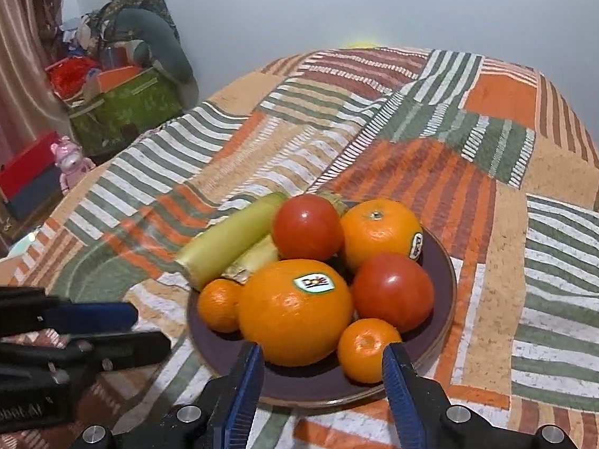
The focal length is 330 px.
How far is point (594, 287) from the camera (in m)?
0.208
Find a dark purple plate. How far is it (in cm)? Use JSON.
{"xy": [313, 386], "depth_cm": 17.8}
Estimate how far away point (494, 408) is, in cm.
15.8
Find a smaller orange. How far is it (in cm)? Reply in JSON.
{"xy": [363, 341], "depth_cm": 16.5}
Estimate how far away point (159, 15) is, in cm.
104.7
